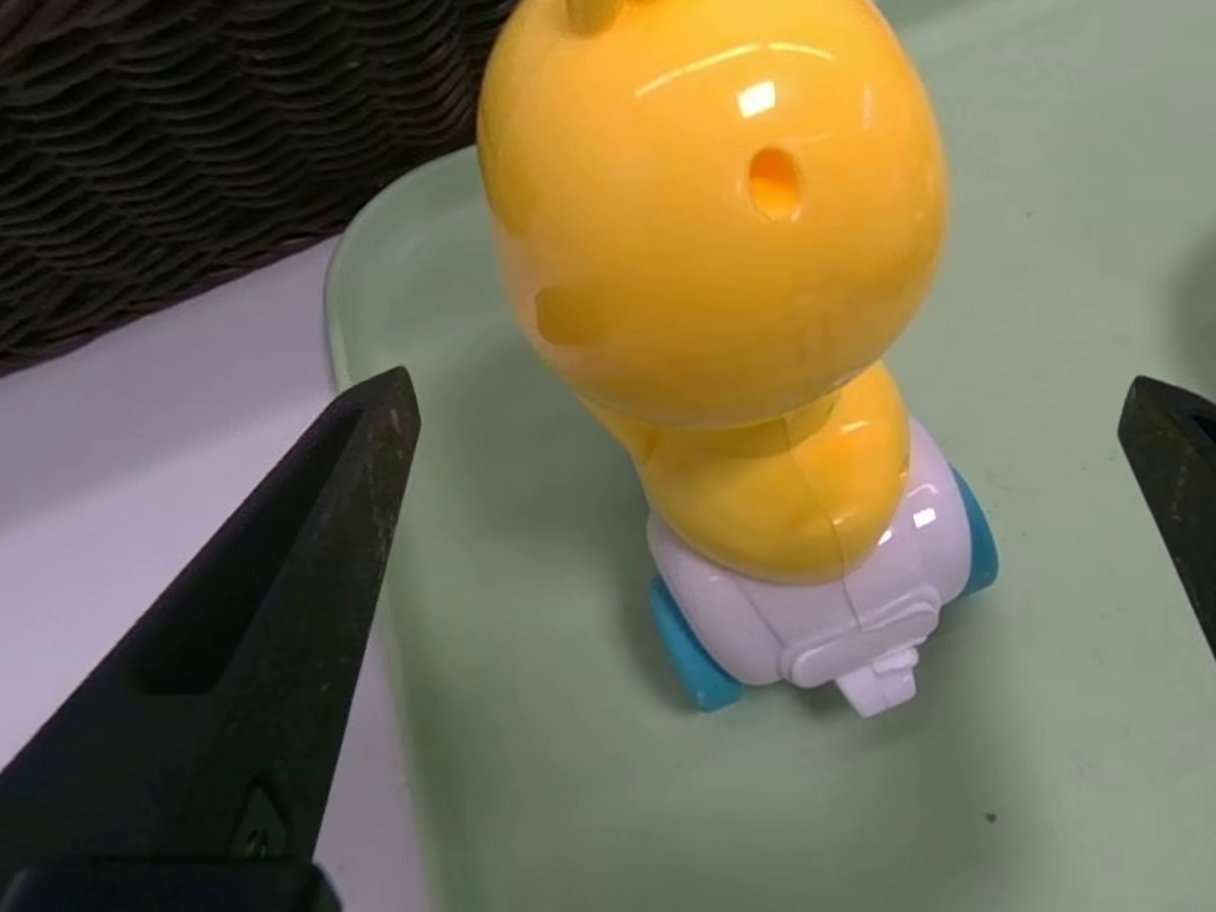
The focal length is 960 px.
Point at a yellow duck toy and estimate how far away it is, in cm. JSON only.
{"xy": [713, 168], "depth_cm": 8.4}
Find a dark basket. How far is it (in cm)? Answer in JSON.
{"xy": [102, 87], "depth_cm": 17.6}
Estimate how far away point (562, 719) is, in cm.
17.5
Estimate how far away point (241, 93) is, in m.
0.19
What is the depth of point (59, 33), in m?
0.15
